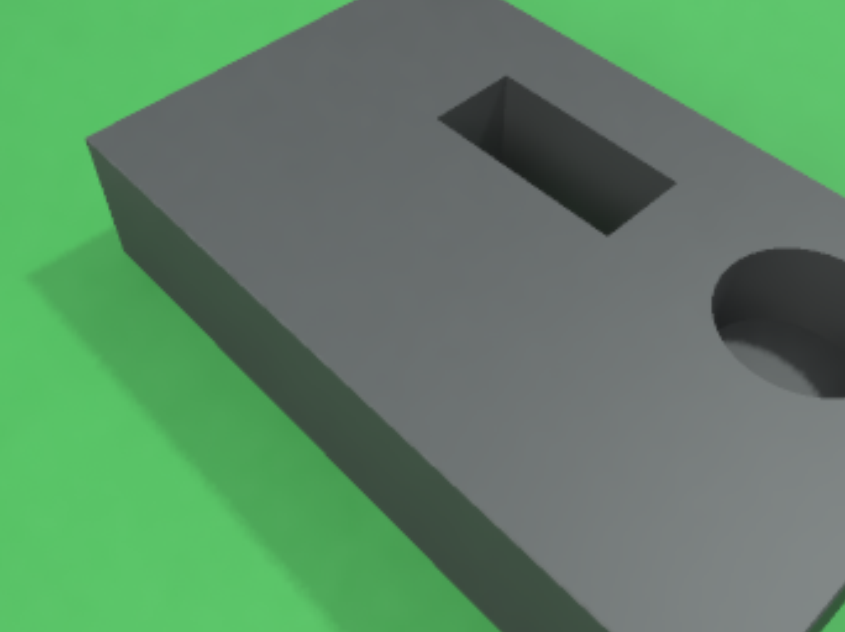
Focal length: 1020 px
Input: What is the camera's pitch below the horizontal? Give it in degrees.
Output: 51
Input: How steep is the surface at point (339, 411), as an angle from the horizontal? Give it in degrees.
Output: 90
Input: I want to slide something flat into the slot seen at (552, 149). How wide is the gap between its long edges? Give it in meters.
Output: 0.03
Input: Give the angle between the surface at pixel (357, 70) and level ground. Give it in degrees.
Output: 0
